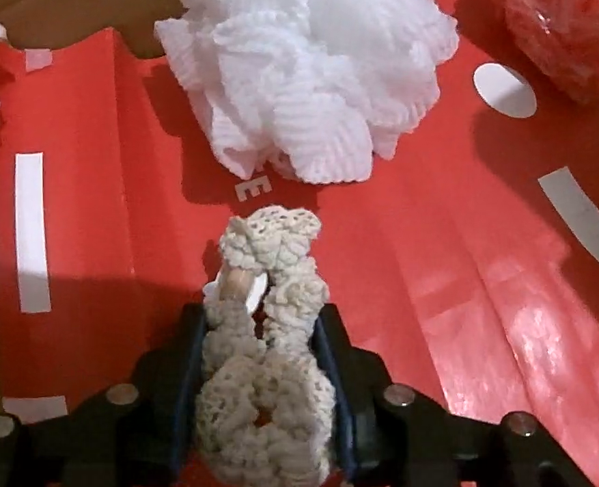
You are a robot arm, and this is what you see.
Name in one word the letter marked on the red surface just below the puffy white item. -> E
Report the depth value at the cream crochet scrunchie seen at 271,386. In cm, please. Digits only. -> 8.7
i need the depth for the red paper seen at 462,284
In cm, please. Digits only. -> 13.4
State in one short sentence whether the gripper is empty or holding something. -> The gripper is holding something between its fingers.
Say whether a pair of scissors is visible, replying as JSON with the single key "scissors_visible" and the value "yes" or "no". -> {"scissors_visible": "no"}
